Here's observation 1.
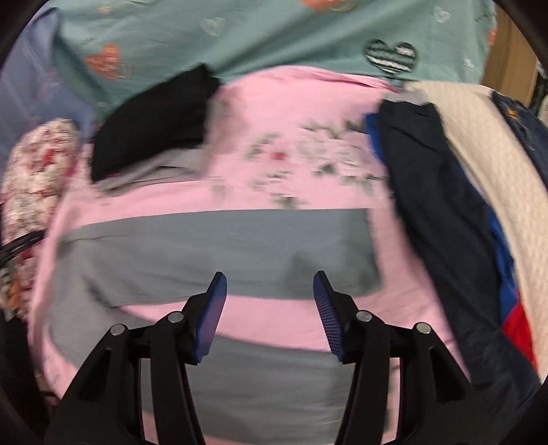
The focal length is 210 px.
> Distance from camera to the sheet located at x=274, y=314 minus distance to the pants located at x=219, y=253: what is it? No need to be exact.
-4 centimeters
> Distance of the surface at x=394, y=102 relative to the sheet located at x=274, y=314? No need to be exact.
35 centimeters
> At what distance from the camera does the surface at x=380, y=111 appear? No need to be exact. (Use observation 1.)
26 centimeters
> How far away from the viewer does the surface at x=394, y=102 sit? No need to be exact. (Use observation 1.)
25 centimeters
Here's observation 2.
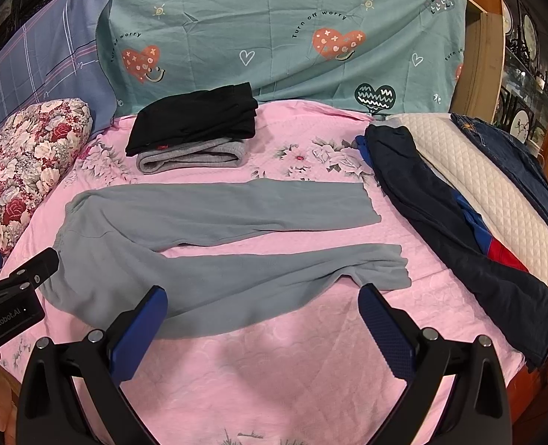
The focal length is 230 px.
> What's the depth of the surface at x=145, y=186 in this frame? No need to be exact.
39 centimeters
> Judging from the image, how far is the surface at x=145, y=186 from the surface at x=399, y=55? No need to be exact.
79 centimeters
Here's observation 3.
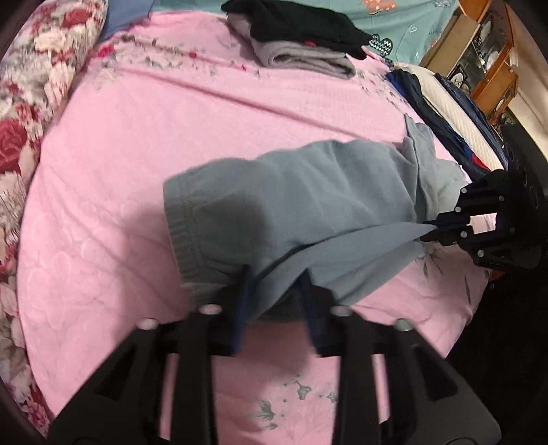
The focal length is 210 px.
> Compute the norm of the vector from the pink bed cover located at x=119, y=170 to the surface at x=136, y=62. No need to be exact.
22 centimeters
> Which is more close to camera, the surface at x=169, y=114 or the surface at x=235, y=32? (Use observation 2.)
the surface at x=169, y=114
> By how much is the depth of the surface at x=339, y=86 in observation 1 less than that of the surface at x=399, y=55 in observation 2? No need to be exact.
12 centimeters
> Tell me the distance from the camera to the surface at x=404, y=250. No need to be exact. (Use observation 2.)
31 centimeters
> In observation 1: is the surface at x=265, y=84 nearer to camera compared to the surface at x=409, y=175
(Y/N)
N
